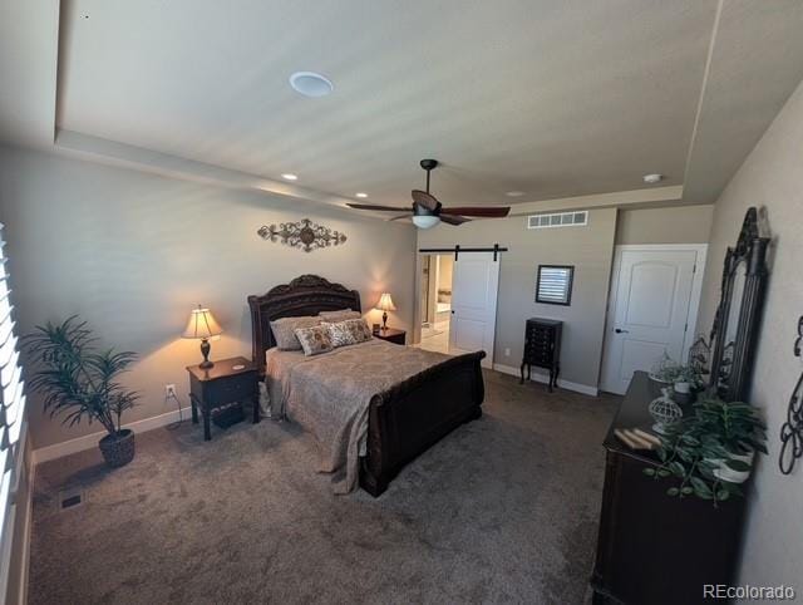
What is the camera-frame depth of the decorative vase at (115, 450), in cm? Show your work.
Edges: (117, 430), (117, 468)
Actual size parallel to the image plane ≈ 30.7 cm
Size in pixels = 468 − 430 = 38 px
Focal length ≈ 320 px
Distance from the camera = focal length × actual size ÷ size in pixels = 320 × 30.7 ÷ 38 = 258.5 cm
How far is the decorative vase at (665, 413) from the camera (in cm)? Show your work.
Edges: (652, 429), (678, 404)
Actual size parallel to the image plane ≈ 20.9 cm
Size in pixels = √((678 − 652)² + (429 − 404)²) = 36 px
Distance from the camera = focal length × actual size ÷ size in pixels = 320 × 20.9 ÷ 36 = 185.8 cm
